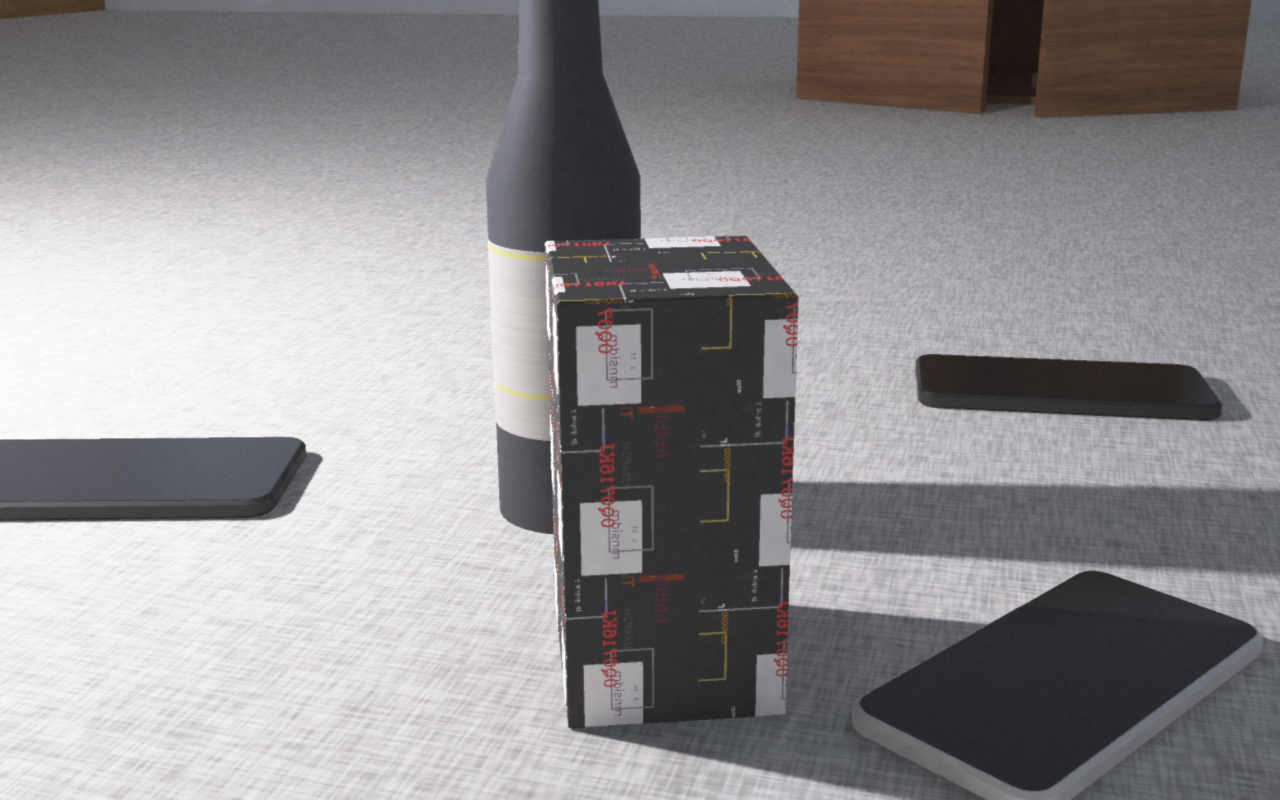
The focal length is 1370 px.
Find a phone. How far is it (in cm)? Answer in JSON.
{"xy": [1065, 387], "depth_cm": 69.4}
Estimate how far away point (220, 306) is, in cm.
88.7
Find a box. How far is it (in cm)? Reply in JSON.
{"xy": [671, 477], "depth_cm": 39.1}
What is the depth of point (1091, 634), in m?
0.452
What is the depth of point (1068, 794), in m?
0.376
